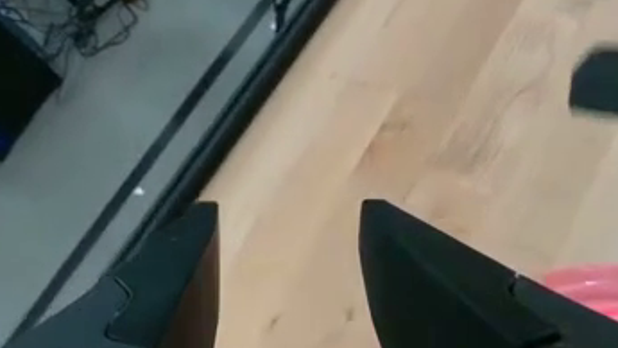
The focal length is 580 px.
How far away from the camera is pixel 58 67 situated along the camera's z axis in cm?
248.2

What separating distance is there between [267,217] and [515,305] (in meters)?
0.366

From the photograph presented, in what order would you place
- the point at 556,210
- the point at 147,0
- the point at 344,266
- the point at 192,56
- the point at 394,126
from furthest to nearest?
the point at 147,0 → the point at 192,56 → the point at 394,126 → the point at 344,266 → the point at 556,210

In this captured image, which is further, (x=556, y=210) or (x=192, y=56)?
(x=192, y=56)

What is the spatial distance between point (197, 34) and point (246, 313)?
1.908 metres

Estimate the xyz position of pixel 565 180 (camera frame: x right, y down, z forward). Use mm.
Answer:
(146, 3, 358)

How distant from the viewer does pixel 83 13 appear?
258.9 cm

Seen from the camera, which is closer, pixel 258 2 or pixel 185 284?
pixel 185 284

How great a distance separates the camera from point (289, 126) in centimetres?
47.1

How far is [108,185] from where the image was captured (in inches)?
75.17

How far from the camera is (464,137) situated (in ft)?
1.314

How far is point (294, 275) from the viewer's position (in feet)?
1.303

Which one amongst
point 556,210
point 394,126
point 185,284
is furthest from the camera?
point 394,126

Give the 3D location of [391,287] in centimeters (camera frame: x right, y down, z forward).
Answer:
(1.2, 1.7, 9.3)

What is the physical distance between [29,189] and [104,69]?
0.588 m

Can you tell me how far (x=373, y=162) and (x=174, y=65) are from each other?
182.4 centimetres

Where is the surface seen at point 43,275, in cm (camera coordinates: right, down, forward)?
(-85.7, 32.9, 180.2)

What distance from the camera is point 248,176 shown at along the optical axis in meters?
0.460

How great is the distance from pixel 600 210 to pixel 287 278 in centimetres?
18.9

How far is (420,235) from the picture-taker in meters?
0.091

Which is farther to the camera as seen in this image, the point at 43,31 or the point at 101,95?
the point at 43,31

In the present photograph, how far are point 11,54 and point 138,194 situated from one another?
3.083ft

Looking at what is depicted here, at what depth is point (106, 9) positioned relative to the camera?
2.600m
